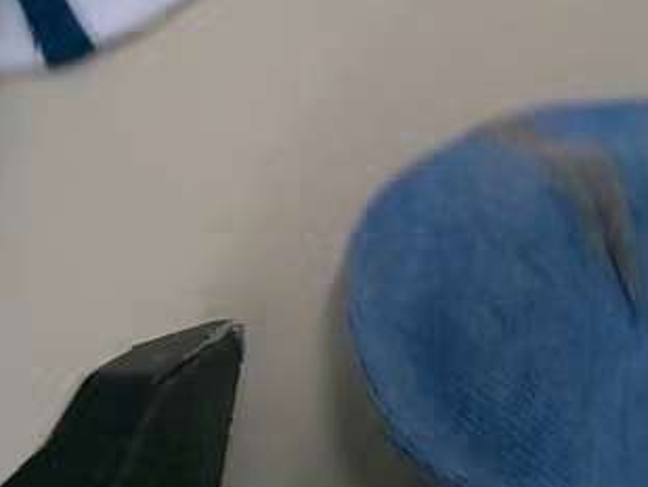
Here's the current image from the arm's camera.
camera proximity the surface at (189, 433) vs the surface at (265, 448) = surface at (189, 433)
relative depth the surface at (166, 259) wrt the surface at (510, 427) (millimetres) = 31
distance from camera to the surface at (78, 435) (millimetres) = 71
the surface at (70, 93) observed depth (millimetres) = 143
lens-to-surface at (642, 406) distance (millimetres) = 93
